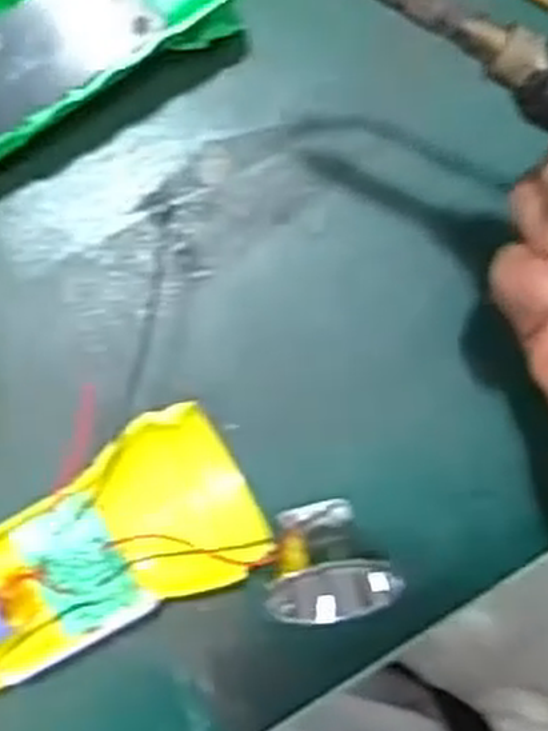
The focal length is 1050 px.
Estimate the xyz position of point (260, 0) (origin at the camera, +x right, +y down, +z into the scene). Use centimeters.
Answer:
(-0.5, -11.6, 34.2)

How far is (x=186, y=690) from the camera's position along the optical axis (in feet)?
1.052

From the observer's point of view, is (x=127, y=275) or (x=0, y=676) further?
(x=127, y=275)

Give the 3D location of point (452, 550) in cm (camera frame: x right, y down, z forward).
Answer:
(5.5, 5.8, 33.1)

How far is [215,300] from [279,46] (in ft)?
0.276

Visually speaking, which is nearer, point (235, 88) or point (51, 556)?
point (51, 556)

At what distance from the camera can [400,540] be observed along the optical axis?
1.088 feet

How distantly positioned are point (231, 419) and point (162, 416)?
0.037 metres

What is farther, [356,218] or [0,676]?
[356,218]

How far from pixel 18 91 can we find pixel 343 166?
0.103 meters

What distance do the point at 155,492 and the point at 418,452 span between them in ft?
0.273

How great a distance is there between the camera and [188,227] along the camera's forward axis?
331 mm

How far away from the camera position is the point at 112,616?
0.296 meters

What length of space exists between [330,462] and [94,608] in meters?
0.088

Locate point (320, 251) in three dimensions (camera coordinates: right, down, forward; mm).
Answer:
(14, -35, 332)

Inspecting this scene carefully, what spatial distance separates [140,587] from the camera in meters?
0.296

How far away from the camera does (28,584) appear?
11.57 inches

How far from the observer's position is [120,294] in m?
0.328

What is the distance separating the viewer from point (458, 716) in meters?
0.425

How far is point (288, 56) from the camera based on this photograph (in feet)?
1.119

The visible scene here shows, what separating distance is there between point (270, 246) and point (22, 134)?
8.3cm
